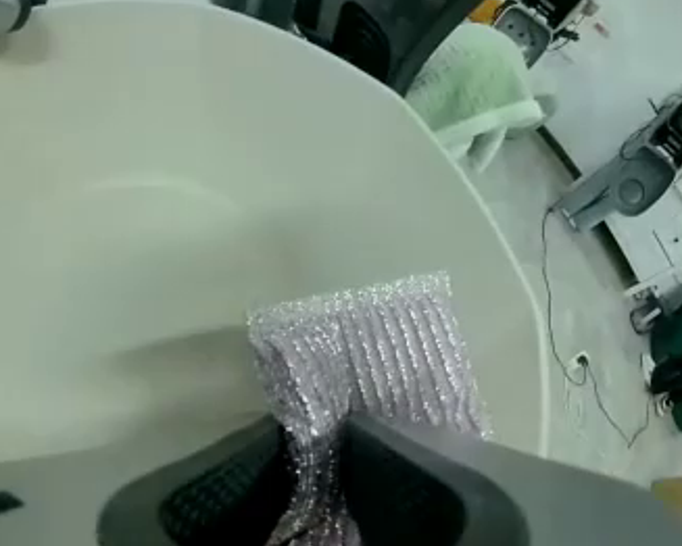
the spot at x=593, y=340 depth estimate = 155 centimeters
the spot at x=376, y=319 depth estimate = 11 centimeters
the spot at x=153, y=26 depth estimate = 12 centimeters
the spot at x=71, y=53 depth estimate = 11 centimeters
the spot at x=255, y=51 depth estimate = 14 centimeters
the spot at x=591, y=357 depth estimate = 149 centimeters
